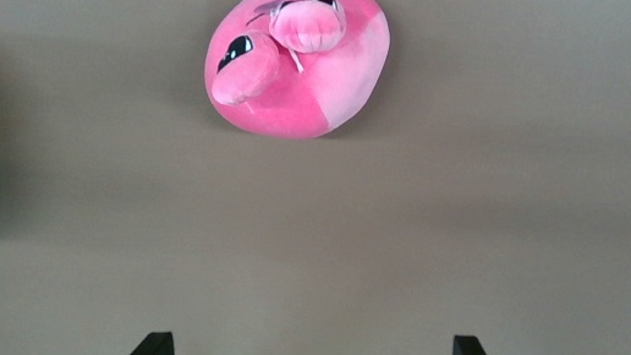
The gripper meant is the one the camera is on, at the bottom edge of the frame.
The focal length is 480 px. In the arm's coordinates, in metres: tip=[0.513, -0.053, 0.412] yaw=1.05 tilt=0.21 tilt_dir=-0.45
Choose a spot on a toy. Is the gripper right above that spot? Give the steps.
Toy: at (302, 56)
Spot straight below the gripper: (332, 114)
Offset right in the picture ≈ -0.020 m
Offset up in the picture ≈ 0.079 m
Picture right, in the arm's axes = (cos(yaw), sin(yaw)) = (cos(1.05), sin(1.05)) = (0.498, 0.867)
Picture up, in the arm's axes = (-sin(yaw), cos(yaw)) = (-0.867, 0.498)
Move = offset right × picture right + offset up × picture up = -0.020 × (0.498, 0.867) + 0.079 × (-0.867, 0.498) = (-0.078, 0.022) m
New position = tip + move = (0.513, -0.053) + (-0.078, 0.022) = (0.435, -0.031) m
Distance to move = √((-0.078)² + 0.022²) = 0.081 m
Lined up (within 0.02 m)? 0.081 ≥ 0.02, so no
